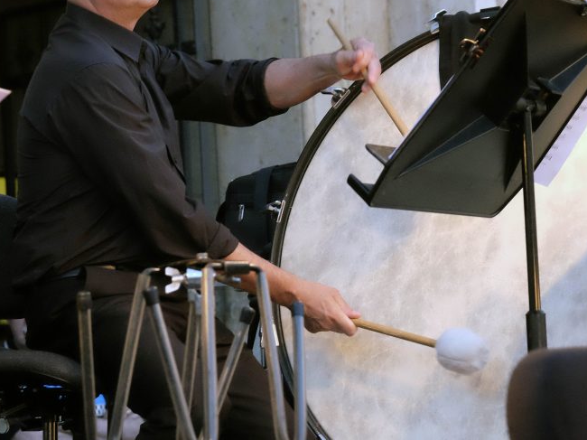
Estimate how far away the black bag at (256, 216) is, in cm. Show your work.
Edges: (295, 161), (268, 259)
Actual size ≈ 29.7 cm
Apparent size = √((295 − 268)² + (259 − 161)²) = 102 px
Focal length ≈ 2580 px
Distance from the camera = focal length × actual size / apparent size = 2580 × 29.7 / 102 = 751.2 cm
